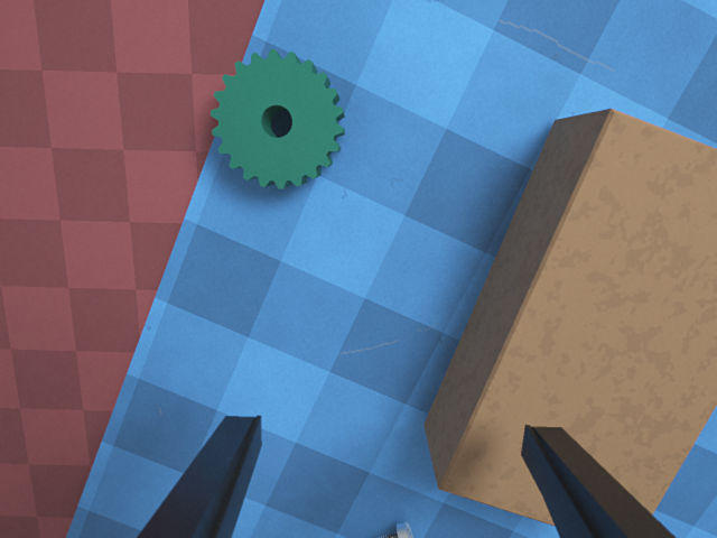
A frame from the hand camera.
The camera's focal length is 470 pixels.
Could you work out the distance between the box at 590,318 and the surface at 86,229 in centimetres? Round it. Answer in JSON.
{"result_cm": 15}
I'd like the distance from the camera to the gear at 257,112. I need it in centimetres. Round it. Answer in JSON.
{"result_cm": 13}
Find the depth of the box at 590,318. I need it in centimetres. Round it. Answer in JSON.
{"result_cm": 12}
